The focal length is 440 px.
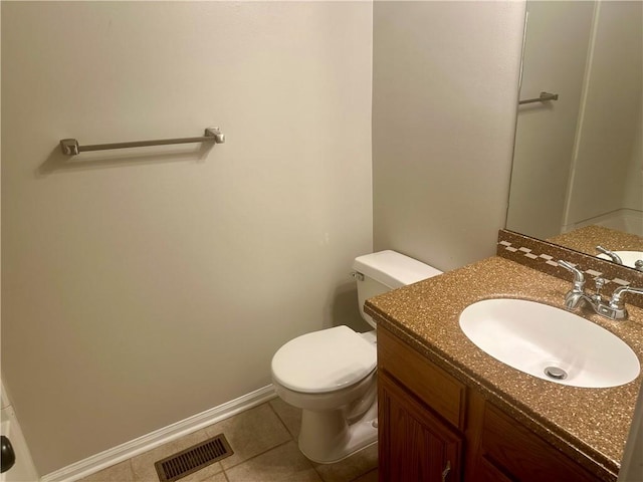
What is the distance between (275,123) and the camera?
1764mm

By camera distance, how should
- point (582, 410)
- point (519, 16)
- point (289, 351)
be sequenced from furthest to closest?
point (289, 351), point (519, 16), point (582, 410)

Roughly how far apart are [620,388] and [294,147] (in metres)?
1.37

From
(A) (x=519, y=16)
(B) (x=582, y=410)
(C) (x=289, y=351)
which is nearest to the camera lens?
(B) (x=582, y=410)

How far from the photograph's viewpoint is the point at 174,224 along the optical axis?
1.68 m

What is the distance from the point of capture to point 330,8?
5.75 ft

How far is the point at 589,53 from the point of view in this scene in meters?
1.25

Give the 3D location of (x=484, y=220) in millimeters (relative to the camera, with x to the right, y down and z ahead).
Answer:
(581, -73, 1580)

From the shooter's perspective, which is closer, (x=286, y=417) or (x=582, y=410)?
(x=582, y=410)

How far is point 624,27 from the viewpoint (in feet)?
3.78

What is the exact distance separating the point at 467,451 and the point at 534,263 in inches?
25.9

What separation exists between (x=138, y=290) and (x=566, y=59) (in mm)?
1635

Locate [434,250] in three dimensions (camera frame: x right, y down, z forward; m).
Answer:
(0.46, 0.04, 1.82)

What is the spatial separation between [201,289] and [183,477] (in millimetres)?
736

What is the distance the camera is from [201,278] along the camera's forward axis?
70.9 inches

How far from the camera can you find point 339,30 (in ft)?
5.89

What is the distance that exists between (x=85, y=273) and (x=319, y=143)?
3.40 ft

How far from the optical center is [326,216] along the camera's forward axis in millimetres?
2012

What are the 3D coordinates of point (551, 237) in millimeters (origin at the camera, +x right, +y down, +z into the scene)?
(724, -11, 1400)

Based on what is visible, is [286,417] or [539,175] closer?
[539,175]

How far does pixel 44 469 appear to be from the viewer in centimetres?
171

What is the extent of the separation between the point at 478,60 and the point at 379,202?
778 millimetres
